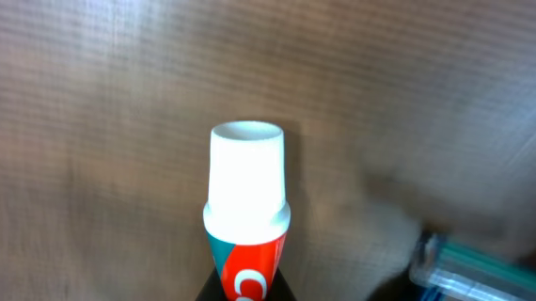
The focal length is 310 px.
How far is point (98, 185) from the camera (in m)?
0.09
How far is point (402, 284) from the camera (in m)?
0.10
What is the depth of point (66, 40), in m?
0.07
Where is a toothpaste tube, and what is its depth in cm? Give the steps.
Position in the image: (245, 211)
Opposite edges: (206, 229), (286, 229)
Apparent span = 286 - 206 = 80 px
Actual span ≈ 1.9 cm
Distance = focal length × actual span / apparent span = 310 × 1.9 / 80 = 7.4 cm
